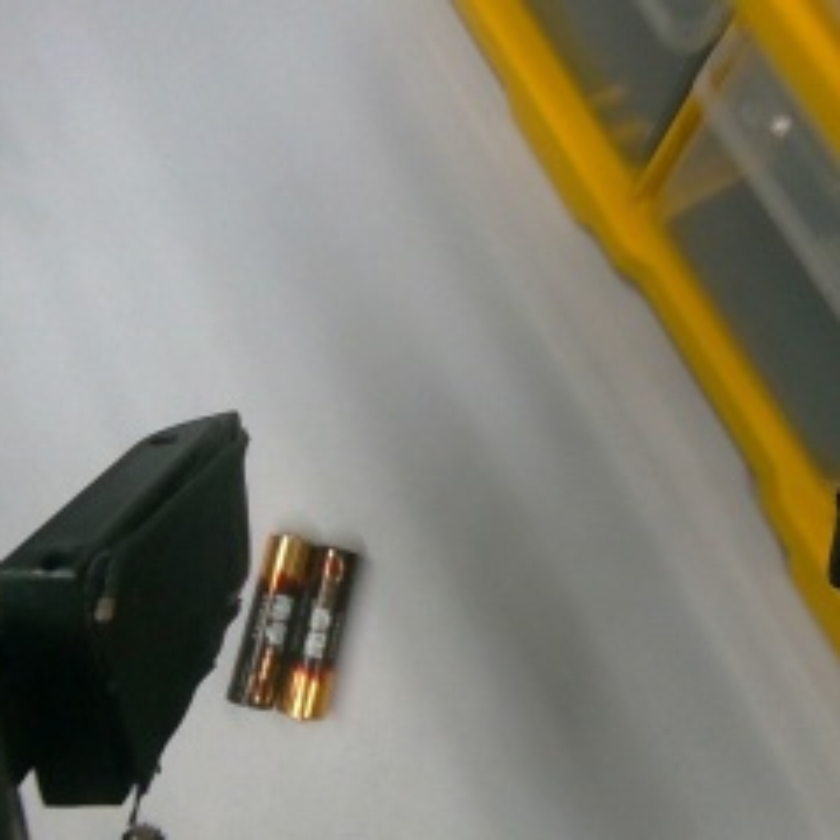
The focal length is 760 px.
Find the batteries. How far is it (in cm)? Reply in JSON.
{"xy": [295, 624], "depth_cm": 22.0}
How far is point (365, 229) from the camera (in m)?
0.268
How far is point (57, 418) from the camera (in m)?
0.241
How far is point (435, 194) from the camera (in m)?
0.274
